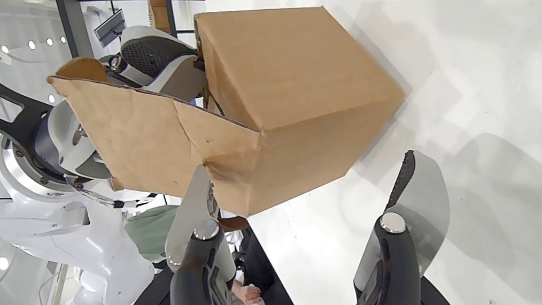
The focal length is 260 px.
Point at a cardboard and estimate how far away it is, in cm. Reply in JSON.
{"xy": [304, 99], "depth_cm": 11.3}
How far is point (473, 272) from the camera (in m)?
0.124
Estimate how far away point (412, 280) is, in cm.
6.4
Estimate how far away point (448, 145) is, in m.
0.122
